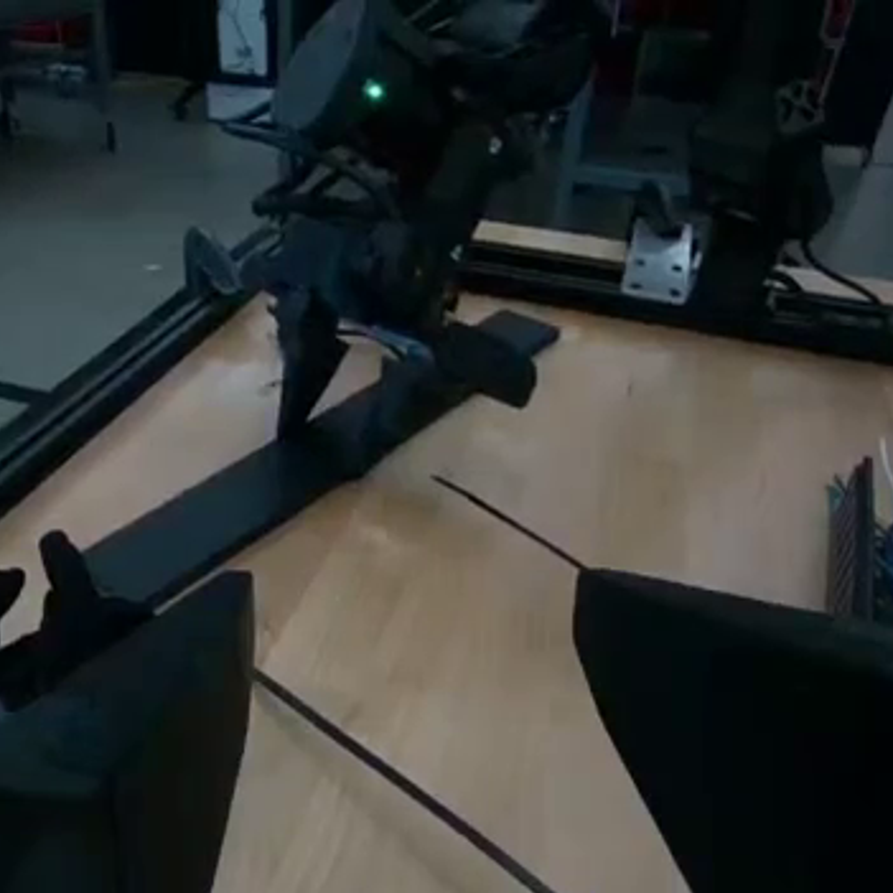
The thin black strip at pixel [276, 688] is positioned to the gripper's left.
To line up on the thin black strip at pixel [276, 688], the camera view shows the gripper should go down.
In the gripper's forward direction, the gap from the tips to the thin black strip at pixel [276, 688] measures 193 mm.
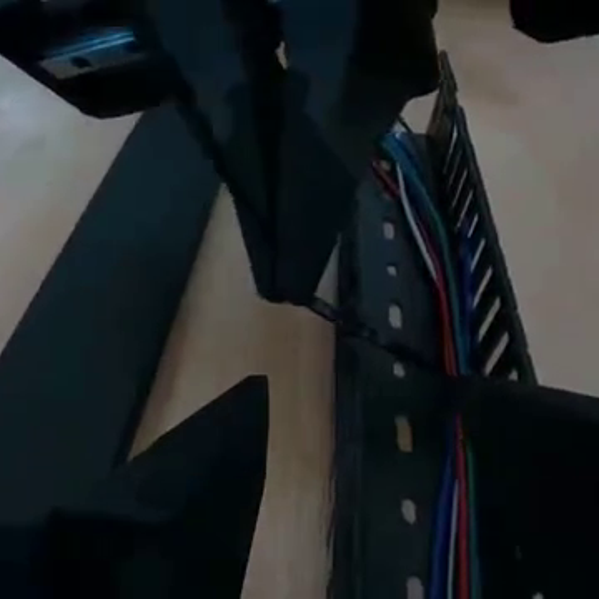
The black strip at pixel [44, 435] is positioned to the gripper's left.
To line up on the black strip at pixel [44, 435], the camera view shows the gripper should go down.
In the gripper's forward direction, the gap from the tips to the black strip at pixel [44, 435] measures 41 mm.
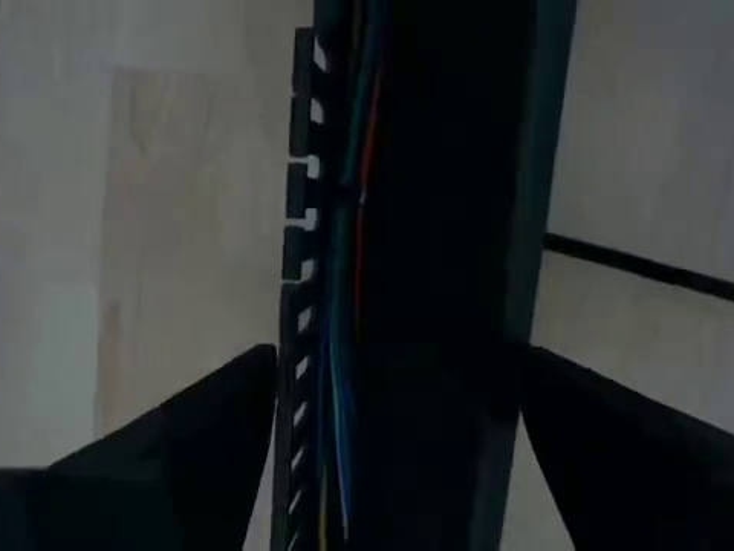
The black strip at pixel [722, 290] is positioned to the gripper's right.
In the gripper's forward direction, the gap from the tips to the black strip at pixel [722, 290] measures 40 mm.
